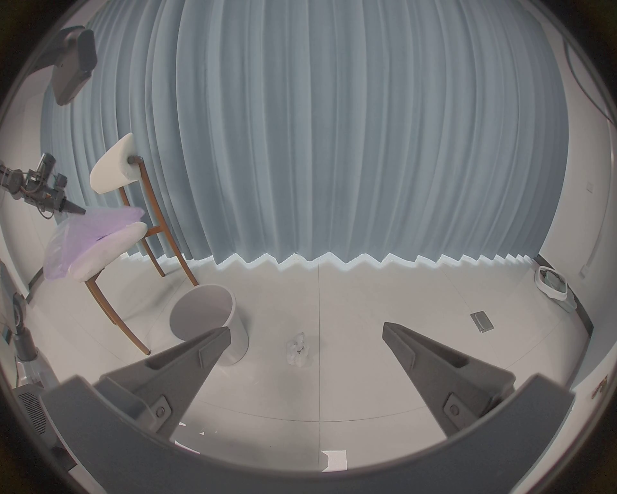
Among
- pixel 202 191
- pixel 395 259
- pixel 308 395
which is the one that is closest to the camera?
pixel 308 395

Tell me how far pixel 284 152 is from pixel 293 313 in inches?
28.26

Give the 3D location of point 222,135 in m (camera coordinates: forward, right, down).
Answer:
(0.579, -0.362, -0.487)

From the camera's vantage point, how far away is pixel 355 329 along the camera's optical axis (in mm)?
614

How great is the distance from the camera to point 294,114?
58.3cm

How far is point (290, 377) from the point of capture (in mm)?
472

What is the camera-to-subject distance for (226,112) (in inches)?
21.21

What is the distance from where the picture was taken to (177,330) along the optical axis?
0.403 metres

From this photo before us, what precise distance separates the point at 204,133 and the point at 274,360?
41.05 inches

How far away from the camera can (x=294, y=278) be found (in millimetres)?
880

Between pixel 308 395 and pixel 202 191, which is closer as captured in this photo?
pixel 308 395

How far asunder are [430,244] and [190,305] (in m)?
1.213

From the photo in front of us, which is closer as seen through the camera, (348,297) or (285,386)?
(285,386)

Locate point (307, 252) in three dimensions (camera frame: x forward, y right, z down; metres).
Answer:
(0.919, -0.002, 0.020)

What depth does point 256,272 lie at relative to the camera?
36.25 inches

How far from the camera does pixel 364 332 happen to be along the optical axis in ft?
1.971

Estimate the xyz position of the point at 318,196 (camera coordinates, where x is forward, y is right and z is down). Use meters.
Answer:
(0.760, 0.053, -0.249)

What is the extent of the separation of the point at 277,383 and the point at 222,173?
918 millimetres

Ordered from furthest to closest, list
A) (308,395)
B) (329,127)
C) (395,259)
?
(395,259) → (329,127) → (308,395)

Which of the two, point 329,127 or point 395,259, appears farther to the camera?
point 395,259

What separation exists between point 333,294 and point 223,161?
79.6 cm

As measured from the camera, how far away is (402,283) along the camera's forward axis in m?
0.801

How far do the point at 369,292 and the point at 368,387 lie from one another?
0.432 meters
